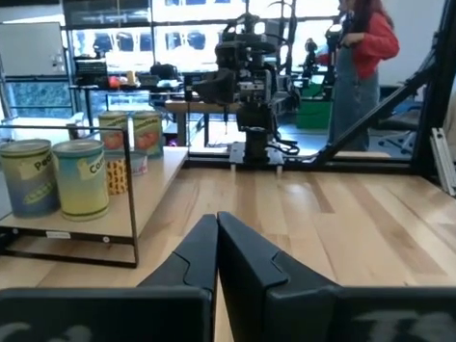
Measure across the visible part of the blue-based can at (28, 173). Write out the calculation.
Physical size ≈ 10.5 cm
Opposite edges: (24, 141), (35, 216)
Apparent size = √((35 - 24)² + (216 - 141)²) = 76 px
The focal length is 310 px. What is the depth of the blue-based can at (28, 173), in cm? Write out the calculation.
Distance from the camera = focal length · physical size / apparent size = 310 · 10.5 / 76 = 42.8 cm
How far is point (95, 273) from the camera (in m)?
0.396
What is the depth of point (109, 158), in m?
0.520
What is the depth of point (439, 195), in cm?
60.0
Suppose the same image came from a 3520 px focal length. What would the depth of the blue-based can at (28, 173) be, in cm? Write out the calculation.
Distance from the camera = focal length · physical size / apparent size = 3520 · 10.5 / 76 = 486.3 cm
